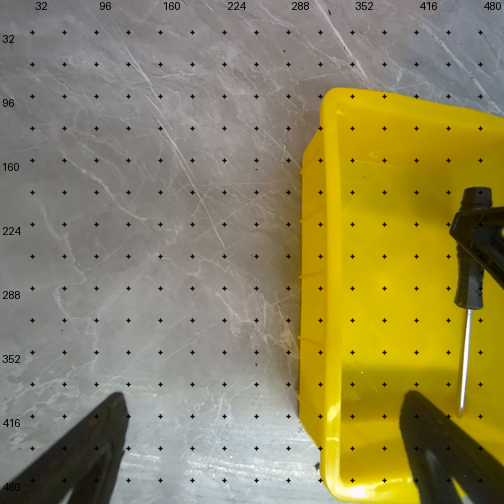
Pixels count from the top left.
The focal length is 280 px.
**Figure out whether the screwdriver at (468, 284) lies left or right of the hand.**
right

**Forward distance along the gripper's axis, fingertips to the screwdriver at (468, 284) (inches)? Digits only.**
3.9

